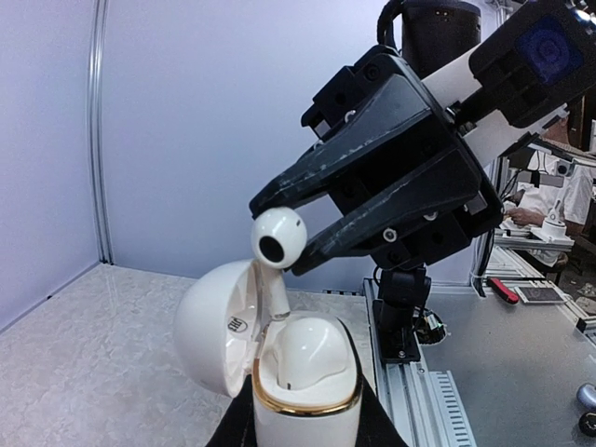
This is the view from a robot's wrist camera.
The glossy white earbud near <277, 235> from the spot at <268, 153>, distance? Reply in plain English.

Close to 26.8 inches.

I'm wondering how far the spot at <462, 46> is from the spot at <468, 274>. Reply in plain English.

The distance is about 28.5 inches.

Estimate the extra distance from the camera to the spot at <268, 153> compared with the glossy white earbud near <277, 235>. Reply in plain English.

About 25.9 inches further away.

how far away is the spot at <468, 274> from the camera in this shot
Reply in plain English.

The camera is 30.0 inches from the spot at <468, 274>.

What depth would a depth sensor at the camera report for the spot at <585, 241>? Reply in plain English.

Somewhere near 111.4 inches.

